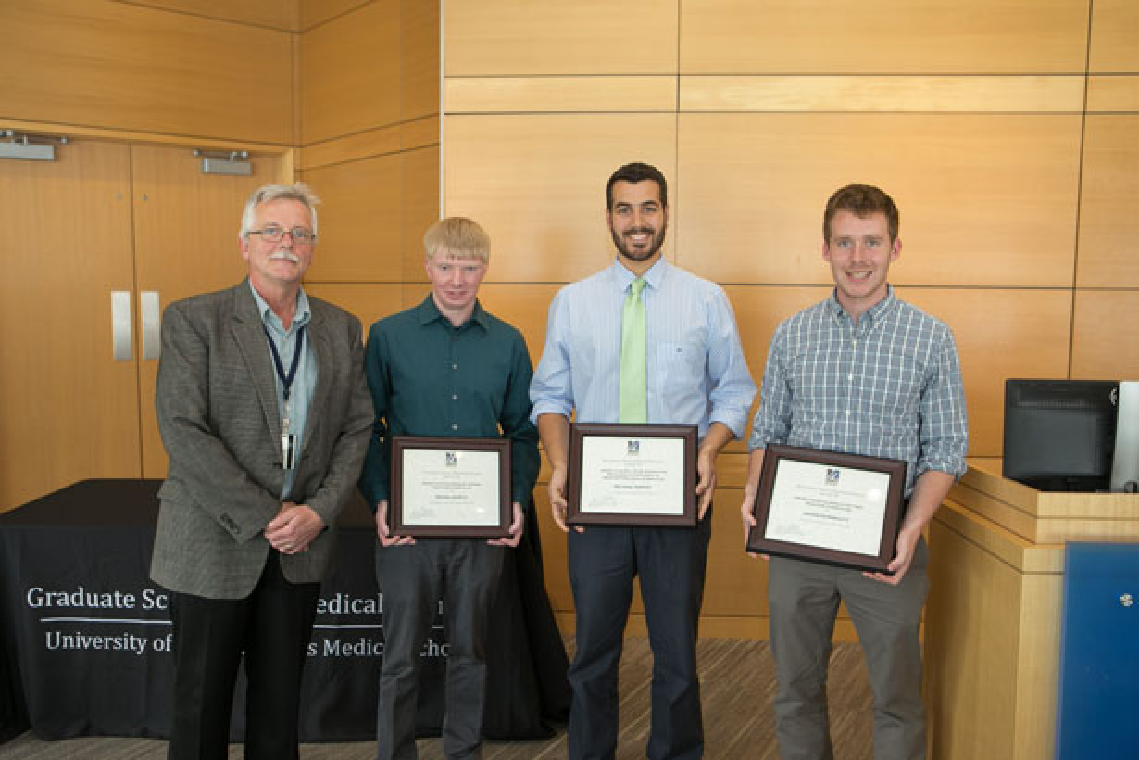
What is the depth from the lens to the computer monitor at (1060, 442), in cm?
222.3
